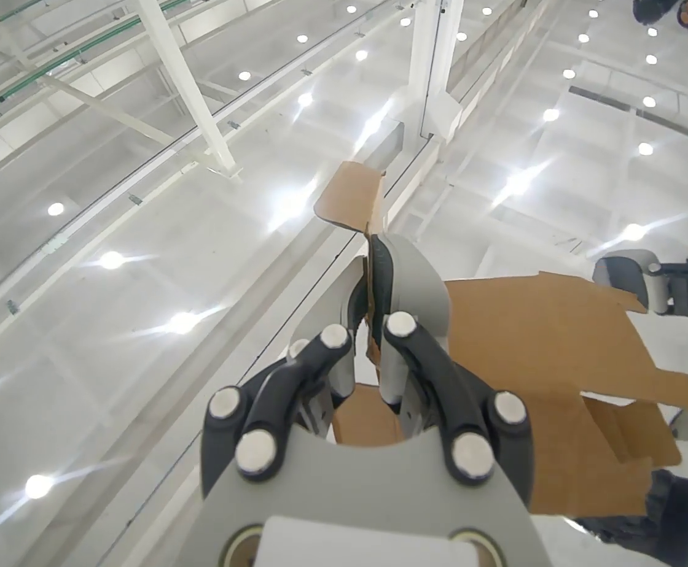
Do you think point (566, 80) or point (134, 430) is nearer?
point (134, 430)

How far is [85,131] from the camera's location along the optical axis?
4.247 m

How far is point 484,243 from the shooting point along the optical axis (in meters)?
4.027

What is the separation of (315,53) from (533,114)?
383.6cm

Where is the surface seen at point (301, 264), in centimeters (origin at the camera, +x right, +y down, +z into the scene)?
(-55.8, -28.3, 432.5)

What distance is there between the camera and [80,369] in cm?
356.6

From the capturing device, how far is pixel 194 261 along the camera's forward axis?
412.4 centimetres

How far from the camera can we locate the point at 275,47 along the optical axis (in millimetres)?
4985

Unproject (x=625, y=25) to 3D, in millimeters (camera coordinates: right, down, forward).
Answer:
(5238, -4771, 4336)

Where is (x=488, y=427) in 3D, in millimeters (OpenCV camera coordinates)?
(33, 33, 68)

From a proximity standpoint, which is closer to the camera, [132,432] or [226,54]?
[132,432]

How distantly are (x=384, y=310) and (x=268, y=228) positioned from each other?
4.265 m

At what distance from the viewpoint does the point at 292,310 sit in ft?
13.440

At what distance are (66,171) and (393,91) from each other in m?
5.265

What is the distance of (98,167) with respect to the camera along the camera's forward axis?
4.238 m

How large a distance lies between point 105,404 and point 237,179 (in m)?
3.267

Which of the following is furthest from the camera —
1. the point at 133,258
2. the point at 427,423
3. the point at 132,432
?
the point at 133,258

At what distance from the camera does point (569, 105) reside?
4.308m

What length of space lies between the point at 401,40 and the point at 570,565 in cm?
772.0

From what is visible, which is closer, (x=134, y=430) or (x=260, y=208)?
(x=134, y=430)

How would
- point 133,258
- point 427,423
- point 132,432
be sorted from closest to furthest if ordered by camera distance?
point 427,423 → point 132,432 → point 133,258

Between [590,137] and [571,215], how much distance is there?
59.18 inches

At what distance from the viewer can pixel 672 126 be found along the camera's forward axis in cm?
367.2
